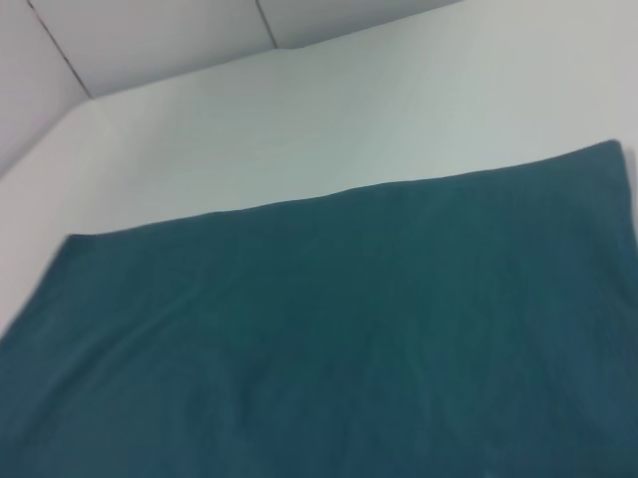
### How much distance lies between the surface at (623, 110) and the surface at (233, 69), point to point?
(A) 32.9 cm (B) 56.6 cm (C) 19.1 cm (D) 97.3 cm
(B) 56.6 cm

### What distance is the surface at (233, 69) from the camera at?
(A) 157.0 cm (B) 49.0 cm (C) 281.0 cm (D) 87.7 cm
(D) 87.7 cm

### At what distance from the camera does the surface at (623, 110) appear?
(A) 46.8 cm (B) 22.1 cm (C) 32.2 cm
(A) 46.8 cm

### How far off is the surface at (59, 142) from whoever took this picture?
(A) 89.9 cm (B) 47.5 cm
(A) 89.9 cm

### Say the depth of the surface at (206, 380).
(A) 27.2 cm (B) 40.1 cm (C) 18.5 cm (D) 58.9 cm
(B) 40.1 cm

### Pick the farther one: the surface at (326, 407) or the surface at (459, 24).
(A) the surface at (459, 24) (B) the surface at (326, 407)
(A) the surface at (459, 24)

